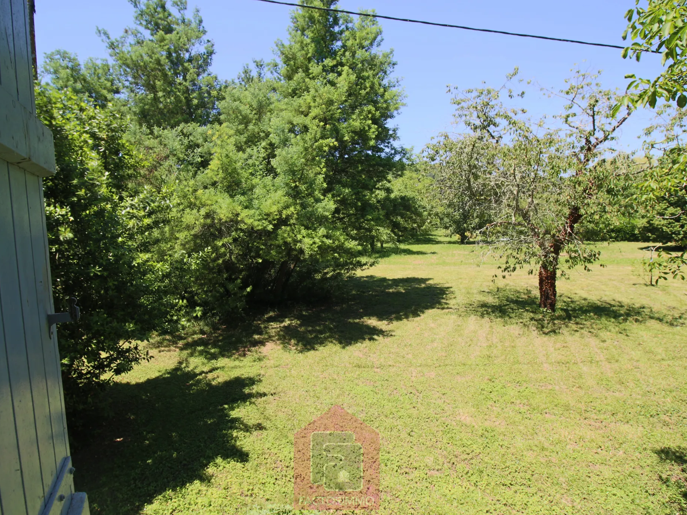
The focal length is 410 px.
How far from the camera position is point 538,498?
428 centimetres

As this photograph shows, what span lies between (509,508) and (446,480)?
2.23 feet

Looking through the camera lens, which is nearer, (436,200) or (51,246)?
(51,246)

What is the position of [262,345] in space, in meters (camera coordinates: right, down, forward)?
(-1.83, 1.99, 9.37)

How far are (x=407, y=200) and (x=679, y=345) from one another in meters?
7.86

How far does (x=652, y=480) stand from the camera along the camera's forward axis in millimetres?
4577

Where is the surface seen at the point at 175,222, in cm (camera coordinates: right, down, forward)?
(-350, -73, 855)

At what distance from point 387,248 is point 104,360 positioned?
22.9m

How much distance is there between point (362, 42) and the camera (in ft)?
40.9

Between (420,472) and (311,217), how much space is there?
614 centimetres

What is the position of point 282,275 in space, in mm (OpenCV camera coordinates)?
(-1790, 521, 12175)

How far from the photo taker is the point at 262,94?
12483 mm

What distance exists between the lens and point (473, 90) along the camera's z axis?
997cm

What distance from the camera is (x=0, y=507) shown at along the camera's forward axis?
100 cm

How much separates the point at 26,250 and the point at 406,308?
38.0ft

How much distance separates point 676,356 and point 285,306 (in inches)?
368

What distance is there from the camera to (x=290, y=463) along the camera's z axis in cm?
484

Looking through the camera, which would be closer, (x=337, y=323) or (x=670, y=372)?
(x=670, y=372)

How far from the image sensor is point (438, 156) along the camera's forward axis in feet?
35.0

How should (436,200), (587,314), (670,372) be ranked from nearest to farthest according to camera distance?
(670,372) → (587,314) → (436,200)

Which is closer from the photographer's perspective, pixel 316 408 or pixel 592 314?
pixel 316 408

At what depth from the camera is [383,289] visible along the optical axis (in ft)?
50.8

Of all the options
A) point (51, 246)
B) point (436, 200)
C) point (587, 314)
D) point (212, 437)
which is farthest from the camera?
point (436, 200)
